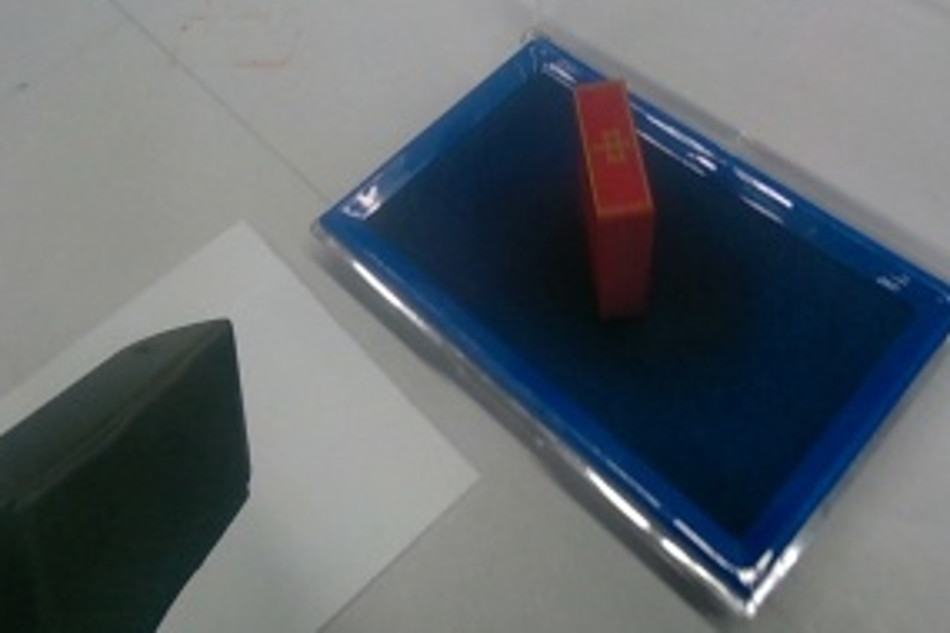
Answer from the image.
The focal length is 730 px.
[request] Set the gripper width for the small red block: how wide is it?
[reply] 1.2 cm.
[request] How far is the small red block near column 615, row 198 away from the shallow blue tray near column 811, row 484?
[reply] 7.1 cm.
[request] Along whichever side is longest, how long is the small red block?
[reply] 5.0 cm.
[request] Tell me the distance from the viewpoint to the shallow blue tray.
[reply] 14.5 cm.
